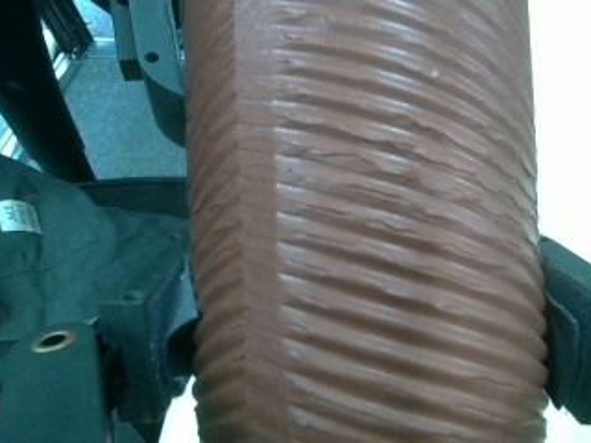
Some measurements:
In camera coordinates, pixel (72, 349) has a depth of 0.062 m.
Measured from the camera, the farther of pixel (137, 87) and pixel (584, 301) is pixel (137, 87).
The real-world distance between pixel (111, 381) and pixel (584, 301) is approximately 0.082 m.
